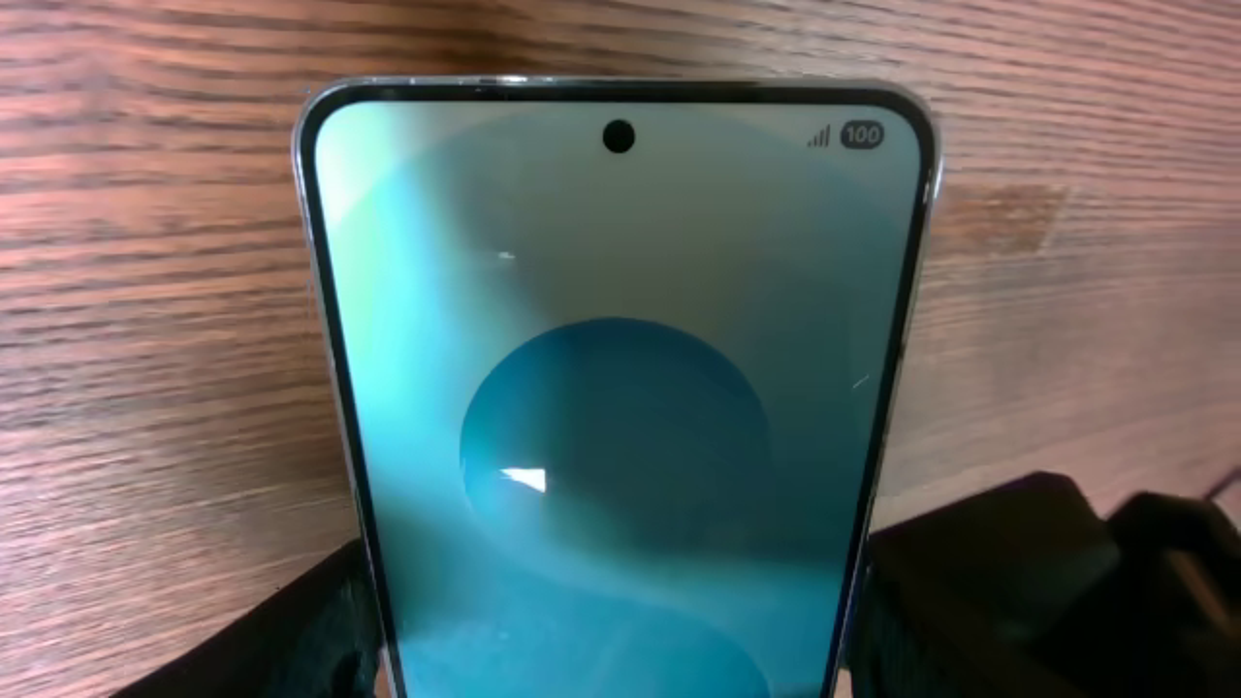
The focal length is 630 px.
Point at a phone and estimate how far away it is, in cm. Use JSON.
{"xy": [617, 251], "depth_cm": 6.8}
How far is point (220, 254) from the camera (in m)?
0.078
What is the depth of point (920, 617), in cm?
7.4
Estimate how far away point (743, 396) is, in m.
0.076
